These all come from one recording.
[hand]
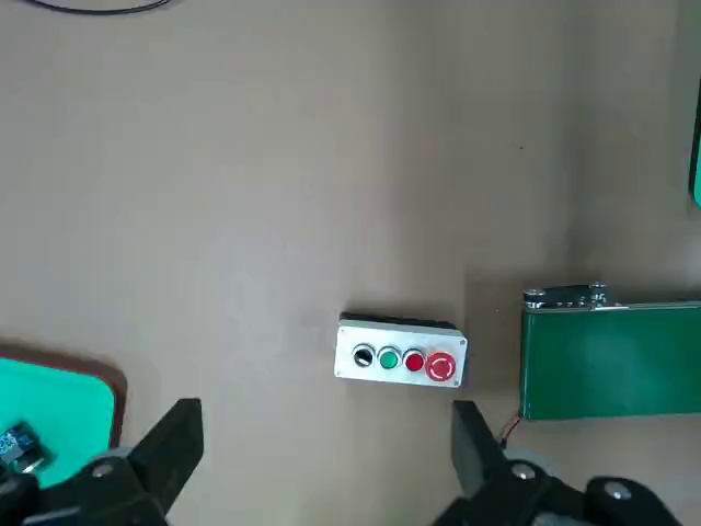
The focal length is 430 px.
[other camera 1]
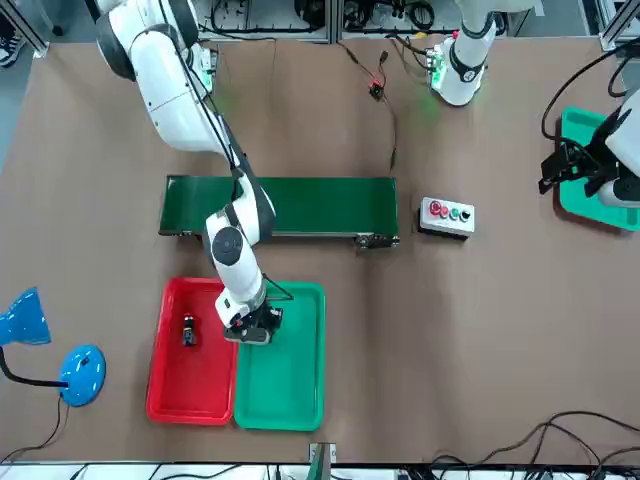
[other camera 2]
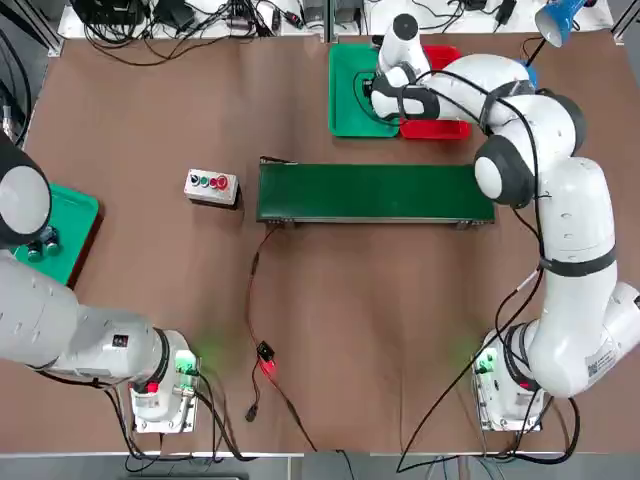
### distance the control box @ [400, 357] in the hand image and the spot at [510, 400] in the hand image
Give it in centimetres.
Approx. 21.7 cm.

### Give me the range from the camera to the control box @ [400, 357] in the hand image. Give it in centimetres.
Approx. 55.0 cm.

